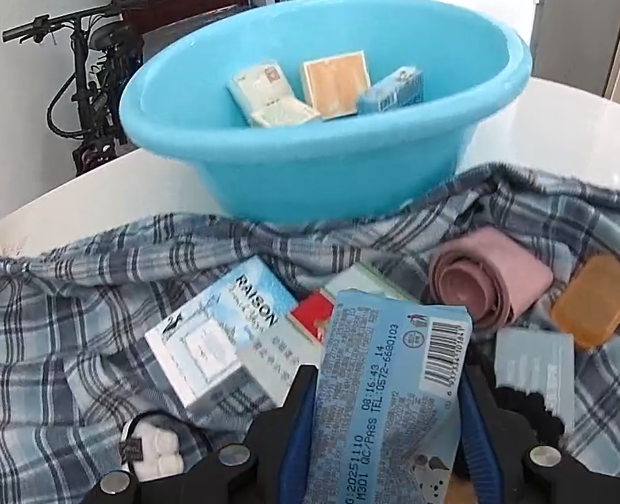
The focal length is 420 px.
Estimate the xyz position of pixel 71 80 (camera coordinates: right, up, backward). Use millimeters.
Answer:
(-810, 554, -1113)

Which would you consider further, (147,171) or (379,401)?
(147,171)

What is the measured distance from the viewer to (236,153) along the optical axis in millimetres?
188

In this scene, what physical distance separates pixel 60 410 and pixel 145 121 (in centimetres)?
19.2

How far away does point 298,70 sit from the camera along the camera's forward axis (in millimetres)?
406

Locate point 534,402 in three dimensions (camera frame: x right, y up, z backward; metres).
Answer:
(0.102, -0.071, -0.163)

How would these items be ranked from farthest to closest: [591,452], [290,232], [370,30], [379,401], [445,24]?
[370,30], [445,24], [290,232], [591,452], [379,401]

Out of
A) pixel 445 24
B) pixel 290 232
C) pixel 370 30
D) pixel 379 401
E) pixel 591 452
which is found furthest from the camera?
pixel 370 30

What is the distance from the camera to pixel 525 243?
9.66 inches

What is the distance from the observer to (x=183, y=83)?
1.088ft

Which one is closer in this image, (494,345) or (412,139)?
(412,139)

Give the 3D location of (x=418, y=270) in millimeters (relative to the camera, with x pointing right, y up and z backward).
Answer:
(65, -11, -243)

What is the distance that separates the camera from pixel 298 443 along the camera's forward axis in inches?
3.39

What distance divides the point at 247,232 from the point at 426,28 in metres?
0.260

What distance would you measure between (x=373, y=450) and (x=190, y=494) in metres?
0.046

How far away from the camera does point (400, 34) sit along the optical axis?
366 mm

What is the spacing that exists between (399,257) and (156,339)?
0.154 m

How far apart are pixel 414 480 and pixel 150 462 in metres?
0.162

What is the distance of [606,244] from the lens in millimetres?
223

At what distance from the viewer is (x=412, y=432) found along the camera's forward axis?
0.306ft

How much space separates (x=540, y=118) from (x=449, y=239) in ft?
0.844

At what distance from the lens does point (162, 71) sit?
309mm
